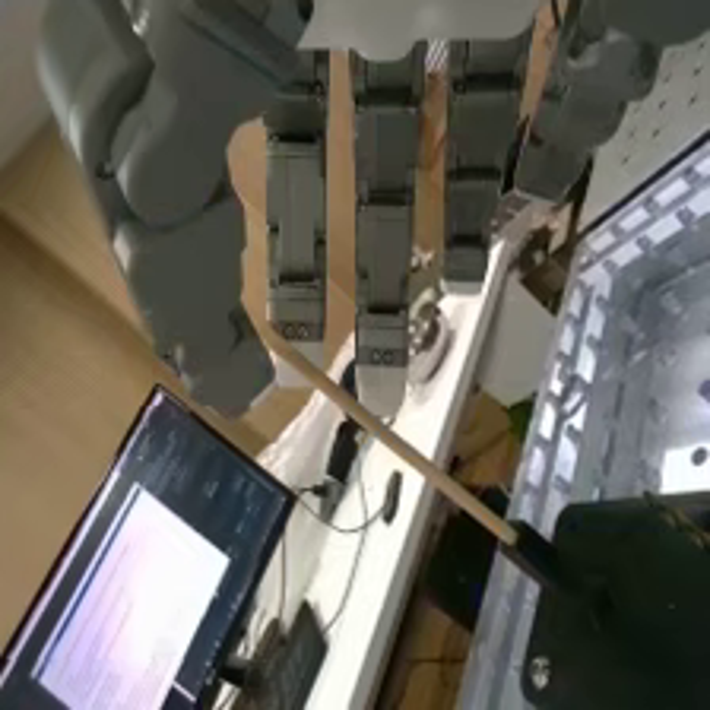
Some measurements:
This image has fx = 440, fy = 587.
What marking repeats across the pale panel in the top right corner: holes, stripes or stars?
holes
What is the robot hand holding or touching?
a thin wooden stick
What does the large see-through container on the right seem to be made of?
clear plastic
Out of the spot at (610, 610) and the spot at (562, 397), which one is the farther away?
spot at (562, 397)
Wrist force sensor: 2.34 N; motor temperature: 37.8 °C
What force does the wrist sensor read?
2.34 N
